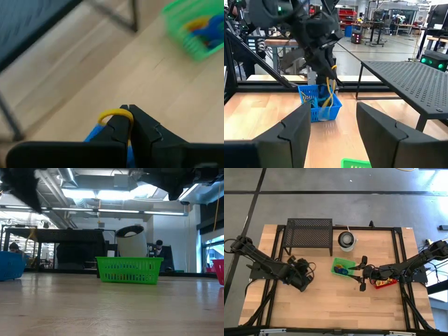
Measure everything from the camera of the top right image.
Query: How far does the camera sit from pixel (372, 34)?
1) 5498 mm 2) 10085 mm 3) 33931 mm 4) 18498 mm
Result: 1
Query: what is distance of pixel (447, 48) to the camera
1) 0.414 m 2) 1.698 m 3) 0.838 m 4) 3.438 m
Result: 4
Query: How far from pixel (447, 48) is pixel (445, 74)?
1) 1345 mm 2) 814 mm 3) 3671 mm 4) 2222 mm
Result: 3
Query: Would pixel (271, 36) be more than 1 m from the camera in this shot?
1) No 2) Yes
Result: 2
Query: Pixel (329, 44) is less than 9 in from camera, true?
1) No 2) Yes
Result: 1
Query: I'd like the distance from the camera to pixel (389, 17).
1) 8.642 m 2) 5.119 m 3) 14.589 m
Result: 2
